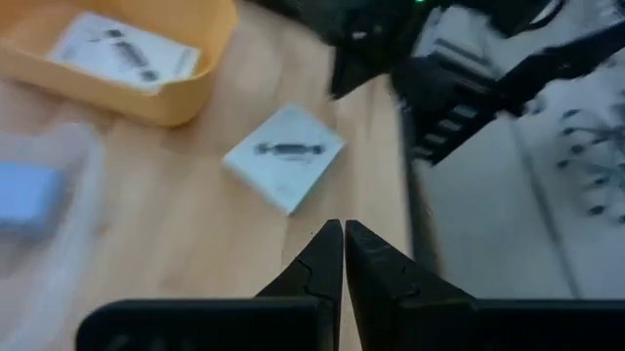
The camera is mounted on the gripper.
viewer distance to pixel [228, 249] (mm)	270
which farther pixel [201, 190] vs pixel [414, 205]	pixel [414, 205]
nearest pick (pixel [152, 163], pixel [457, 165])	pixel [152, 163]
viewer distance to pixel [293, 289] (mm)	61
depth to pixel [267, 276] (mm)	271
